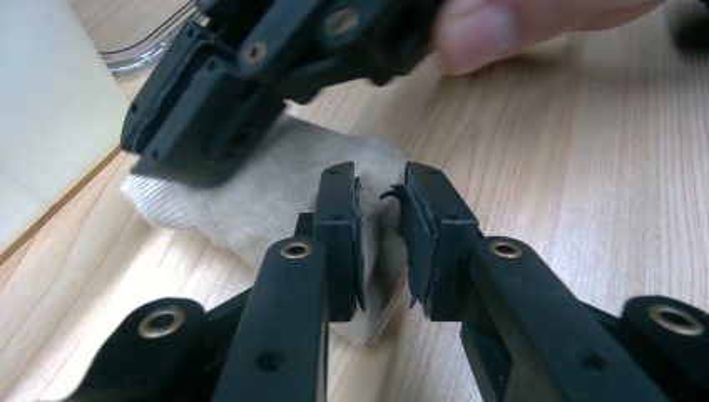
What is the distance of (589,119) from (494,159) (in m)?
0.048

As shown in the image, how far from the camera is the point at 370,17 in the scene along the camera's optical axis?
0.070 m

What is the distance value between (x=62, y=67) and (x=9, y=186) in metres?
0.043

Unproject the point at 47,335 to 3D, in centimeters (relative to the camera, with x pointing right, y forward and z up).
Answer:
(-9.6, 11.3, -4.2)

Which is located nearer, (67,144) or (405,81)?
(67,144)

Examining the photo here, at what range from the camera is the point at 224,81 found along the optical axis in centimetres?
8.6

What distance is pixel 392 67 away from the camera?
3.17 inches

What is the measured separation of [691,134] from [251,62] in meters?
0.170

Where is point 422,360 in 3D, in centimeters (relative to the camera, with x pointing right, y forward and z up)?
(2.0, 10.5, -4.6)

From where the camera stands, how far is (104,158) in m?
0.147

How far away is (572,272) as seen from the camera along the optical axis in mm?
117

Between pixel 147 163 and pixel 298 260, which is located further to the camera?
pixel 147 163

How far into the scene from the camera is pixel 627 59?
17.1 cm

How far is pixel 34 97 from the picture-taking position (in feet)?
0.380

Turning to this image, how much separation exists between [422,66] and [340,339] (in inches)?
5.14

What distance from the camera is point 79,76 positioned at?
0.418 ft

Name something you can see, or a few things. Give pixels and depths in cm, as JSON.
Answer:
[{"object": "cream knitted cloth", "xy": [251, 193], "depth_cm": 10.4}]

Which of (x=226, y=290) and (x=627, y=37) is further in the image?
(x=627, y=37)
